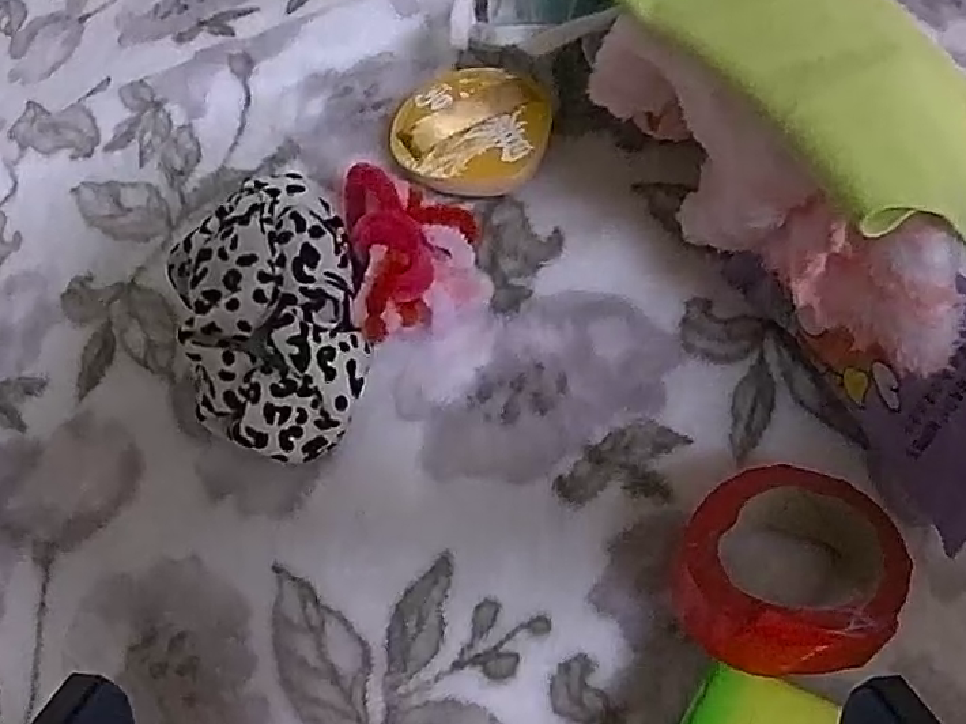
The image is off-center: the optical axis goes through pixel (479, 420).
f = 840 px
Input: With the camera at the origin and axes x forward, y left, z up, what are the coordinates of the red tape roll in m?
Output: (0.200, -0.080, -0.033)
Input: Give the 3D coordinates of the black-and-white spotted fabric scrunchie relative to the camera origin, in m, with the axis convention x forward, y left, z up.
Output: (0.216, 0.056, 0.028)
